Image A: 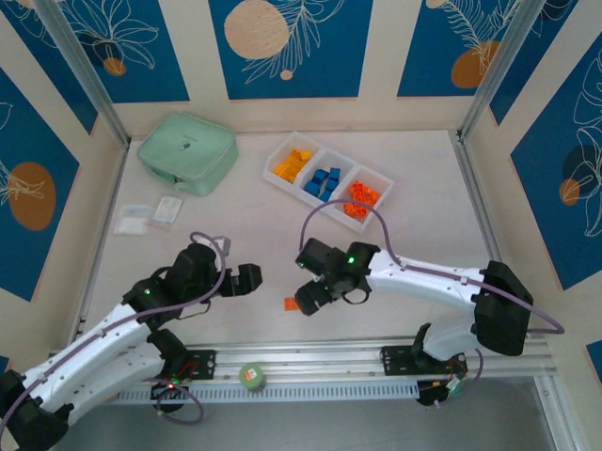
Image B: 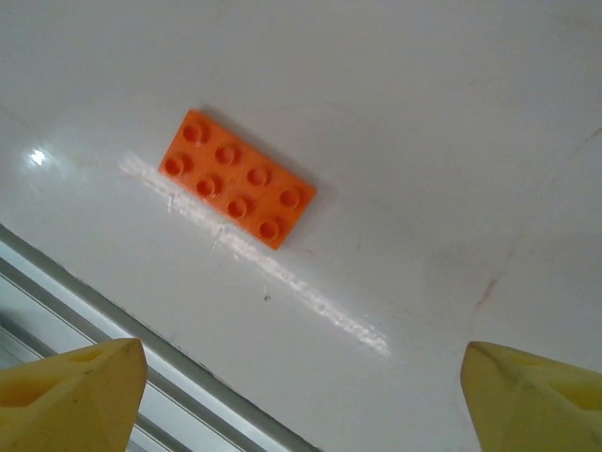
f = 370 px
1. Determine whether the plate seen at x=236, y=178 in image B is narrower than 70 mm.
Yes.
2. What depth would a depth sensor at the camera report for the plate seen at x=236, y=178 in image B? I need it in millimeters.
157
